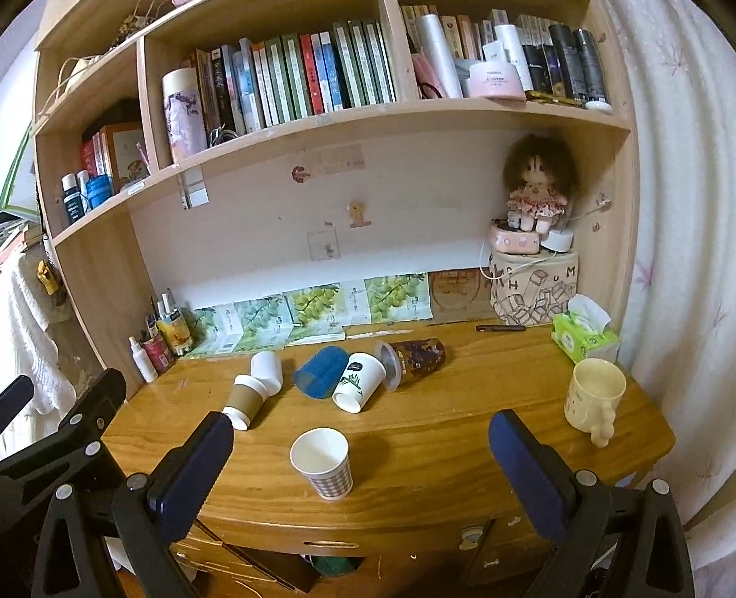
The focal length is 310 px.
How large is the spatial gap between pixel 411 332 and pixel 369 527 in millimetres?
453

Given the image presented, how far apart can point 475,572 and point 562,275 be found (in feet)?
2.324

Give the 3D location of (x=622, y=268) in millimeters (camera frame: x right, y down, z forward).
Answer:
(466, -67, 425)

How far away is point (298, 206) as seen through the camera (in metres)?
0.682

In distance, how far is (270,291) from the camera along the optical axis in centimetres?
77.0

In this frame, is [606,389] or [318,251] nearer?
[606,389]

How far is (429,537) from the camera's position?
31.2 cm

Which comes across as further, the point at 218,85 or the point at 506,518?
the point at 218,85

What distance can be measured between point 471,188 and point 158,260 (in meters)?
0.845

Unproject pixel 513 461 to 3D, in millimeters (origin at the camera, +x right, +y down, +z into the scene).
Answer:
(49, 53, 85)

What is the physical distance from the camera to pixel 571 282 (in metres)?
0.574

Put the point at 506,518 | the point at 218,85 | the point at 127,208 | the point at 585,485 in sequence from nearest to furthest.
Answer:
the point at 585,485, the point at 506,518, the point at 218,85, the point at 127,208

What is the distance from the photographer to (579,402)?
13.46 inches

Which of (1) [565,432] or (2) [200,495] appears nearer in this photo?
(2) [200,495]

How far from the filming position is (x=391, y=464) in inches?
15.18

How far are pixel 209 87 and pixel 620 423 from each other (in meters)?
0.900

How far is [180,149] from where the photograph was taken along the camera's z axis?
37.4 cm

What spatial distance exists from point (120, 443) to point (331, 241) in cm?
68.0

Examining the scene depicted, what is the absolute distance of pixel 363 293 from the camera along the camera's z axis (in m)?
0.767

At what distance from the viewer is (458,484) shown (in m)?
0.335

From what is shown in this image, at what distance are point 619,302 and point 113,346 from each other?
3.709 feet

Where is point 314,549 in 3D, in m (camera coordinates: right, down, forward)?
(-0.086, 0.400, 0.371)

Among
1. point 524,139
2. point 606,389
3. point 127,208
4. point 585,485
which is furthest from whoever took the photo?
point 127,208
